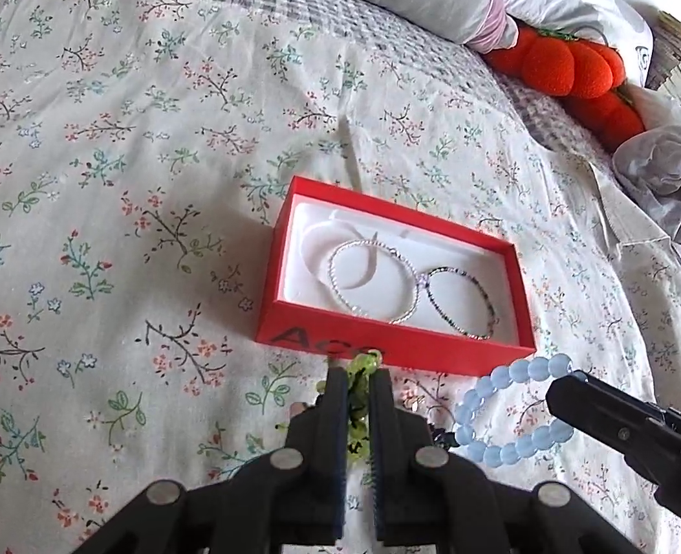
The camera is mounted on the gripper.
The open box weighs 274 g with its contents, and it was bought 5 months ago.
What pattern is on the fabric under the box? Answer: Floral
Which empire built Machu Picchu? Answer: The Inca Empire
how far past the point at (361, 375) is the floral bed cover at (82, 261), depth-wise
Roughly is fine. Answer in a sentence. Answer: From the camera, the floral bed cover at (82, 261) is more distant than the point at (361, 375) by 9 cm.
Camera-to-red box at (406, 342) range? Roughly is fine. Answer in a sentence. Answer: Along the camera's viewing axis, the red box at (406, 342) is 23 cm out.
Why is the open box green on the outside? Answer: The open box is red on the outside, not green.
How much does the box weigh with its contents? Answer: It weighs 274 g with its contents.
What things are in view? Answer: There is a red box with two thin beaded bracelets inside, a pale blue beaded bracelet, a green beaded item, a flower-patterned cloth, a puffy orange-red object, some pale fabric and a black gripper.
